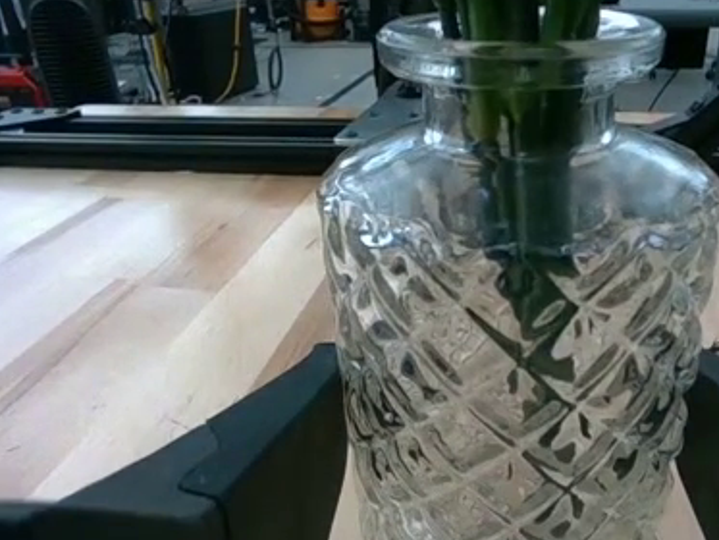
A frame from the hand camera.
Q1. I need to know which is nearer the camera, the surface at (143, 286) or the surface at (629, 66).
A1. The surface at (629, 66)

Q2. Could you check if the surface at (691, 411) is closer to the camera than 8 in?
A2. Yep

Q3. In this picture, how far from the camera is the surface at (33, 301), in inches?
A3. 12.0 in

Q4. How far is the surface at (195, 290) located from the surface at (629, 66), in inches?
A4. 10.2 in

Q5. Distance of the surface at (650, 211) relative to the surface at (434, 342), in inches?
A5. 1.2 in

